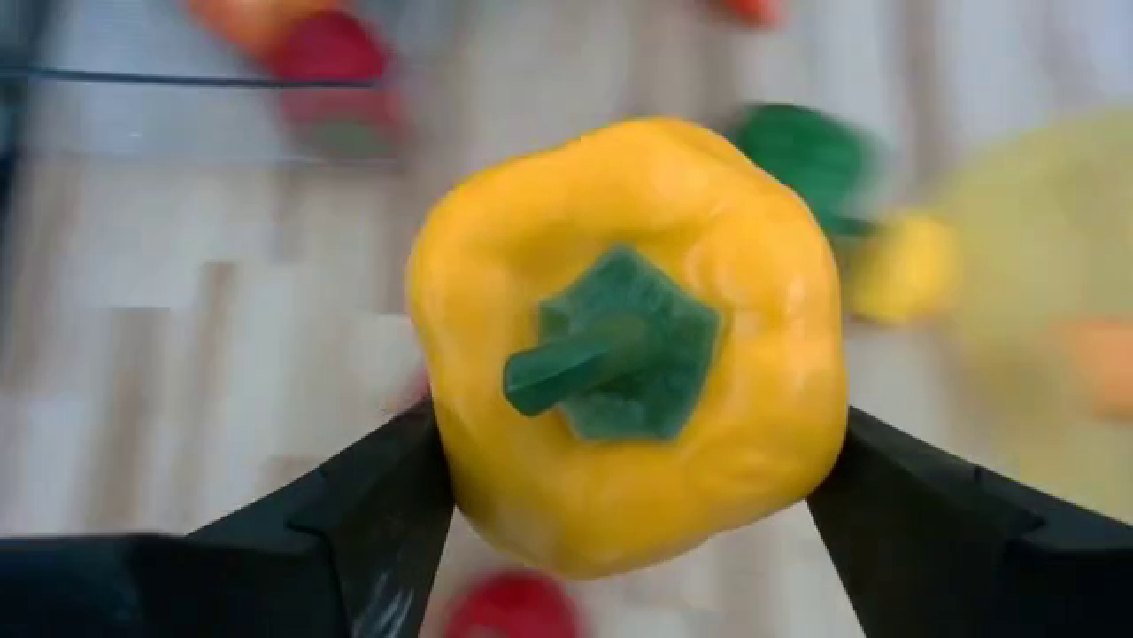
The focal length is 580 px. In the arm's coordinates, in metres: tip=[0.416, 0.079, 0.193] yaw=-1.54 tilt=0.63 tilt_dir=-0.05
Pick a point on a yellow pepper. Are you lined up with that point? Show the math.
Yellow pepper: at (627, 316)
Spot straight below the gripper: (631, 421)
Offset right in the picture ≈ -0.006 m
Offset up in the picture ≈ 0.011 m
Picture right, in the arm's axes = (cos(yaw), sin(yaw)) = (cos(-1.54), sin(-1.54)) = (0.031, -1.000)
Picture up, in the arm's axes = (-sin(yaw), cos(yaw)) = (1.000, 0.031)
Move = offset right × picture right + offset up × picture up = -0.006 × (0.031, -1.000) + 0.011 × (1.000, 0.031) = (0.011, 0.006) m
Target = tip + move = (0.416, 0.079) + (0.011, 0.006) = (0.427, 0.085) m
Distance to move = √(0.011² + 0.006²) = 0.013 m
Lined up (within 0.02 m)? 0.013 < 0.02, so yes
